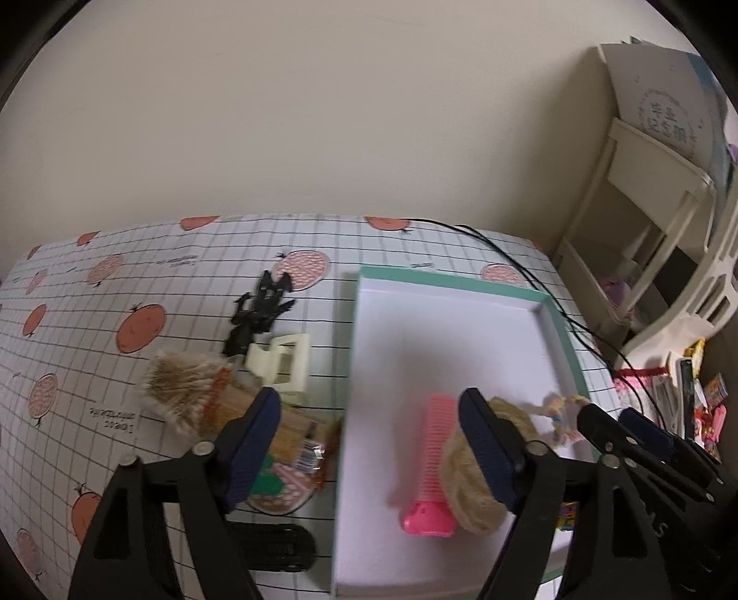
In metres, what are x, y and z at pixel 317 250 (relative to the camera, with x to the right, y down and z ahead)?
(-0.061, -0.081, 0.335)

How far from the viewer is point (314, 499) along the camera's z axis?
6.55 inches

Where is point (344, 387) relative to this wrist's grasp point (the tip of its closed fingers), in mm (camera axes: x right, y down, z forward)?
(-19, 22, 96)

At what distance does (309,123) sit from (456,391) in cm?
37.9

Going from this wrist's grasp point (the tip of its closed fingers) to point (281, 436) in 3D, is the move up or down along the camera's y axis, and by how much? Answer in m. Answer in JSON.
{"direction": "down", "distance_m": 0.043}

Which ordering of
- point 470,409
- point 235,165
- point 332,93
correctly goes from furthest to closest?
point 235,165 → point 332,93 → point 470,409

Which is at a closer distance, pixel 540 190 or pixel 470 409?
pixel 470 409

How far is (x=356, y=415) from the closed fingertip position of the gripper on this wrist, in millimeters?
91

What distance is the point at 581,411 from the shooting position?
0.13 metres

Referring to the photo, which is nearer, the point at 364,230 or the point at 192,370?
the point at 192,370

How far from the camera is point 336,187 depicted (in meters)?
0.40

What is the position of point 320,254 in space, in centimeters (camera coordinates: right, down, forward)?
(-5.7, -7.6, 33.1)

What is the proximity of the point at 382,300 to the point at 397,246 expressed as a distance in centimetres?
10.3

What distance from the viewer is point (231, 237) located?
34.1cm

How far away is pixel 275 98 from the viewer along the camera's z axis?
28.5 centimetres

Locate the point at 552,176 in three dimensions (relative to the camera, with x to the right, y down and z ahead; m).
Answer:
(0.318, -0.242, 0.367)

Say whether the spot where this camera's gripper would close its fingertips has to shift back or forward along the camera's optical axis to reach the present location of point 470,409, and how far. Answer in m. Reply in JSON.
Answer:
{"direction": "back", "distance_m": 0.034}

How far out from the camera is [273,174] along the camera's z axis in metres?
0.38

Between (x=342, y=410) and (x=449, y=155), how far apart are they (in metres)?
0.37

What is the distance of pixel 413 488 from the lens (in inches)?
6.95

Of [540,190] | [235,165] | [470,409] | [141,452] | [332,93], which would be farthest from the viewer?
[540,190]

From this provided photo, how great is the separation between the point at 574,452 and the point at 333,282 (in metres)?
0.31

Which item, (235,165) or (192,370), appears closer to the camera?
(192,370)

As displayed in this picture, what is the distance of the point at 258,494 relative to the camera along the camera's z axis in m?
0.16

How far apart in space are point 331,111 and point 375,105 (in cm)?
6.0

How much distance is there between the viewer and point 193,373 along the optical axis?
18.1 centimetres

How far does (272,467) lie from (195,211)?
429mm
